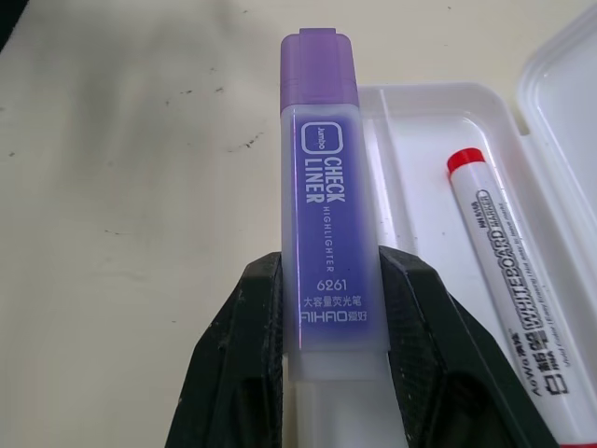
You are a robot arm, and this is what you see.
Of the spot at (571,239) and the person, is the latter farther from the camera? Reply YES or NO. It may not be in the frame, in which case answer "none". none
Which is farther out, the purple marker or the spot at (587,359)? Use a full sentence. It may not be in the frame, in which case answer "none". Comparing how far the purple marker and the spot at (587,359) are from the camera, the farther is the spot at (587,359).
How far off is the red cap from whoever took this picture? Use a full sentence. It may not be in the frame, in which case answer "none". The red cap sits 15.1 cm from the camera.
